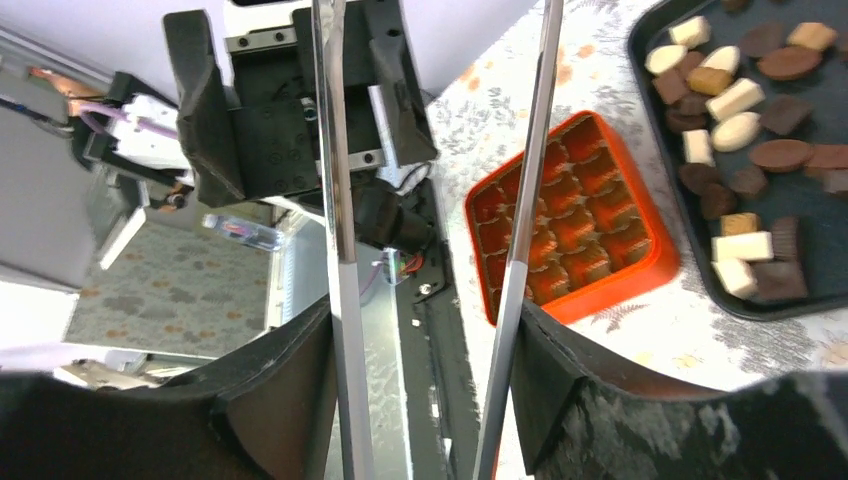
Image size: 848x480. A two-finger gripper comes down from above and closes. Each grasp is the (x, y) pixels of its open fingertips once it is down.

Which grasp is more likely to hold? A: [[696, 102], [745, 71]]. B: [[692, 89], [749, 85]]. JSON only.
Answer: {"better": "A", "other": "too_narrow"}

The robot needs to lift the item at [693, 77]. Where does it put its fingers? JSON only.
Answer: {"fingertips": [[697, 105], [742, 69]]}

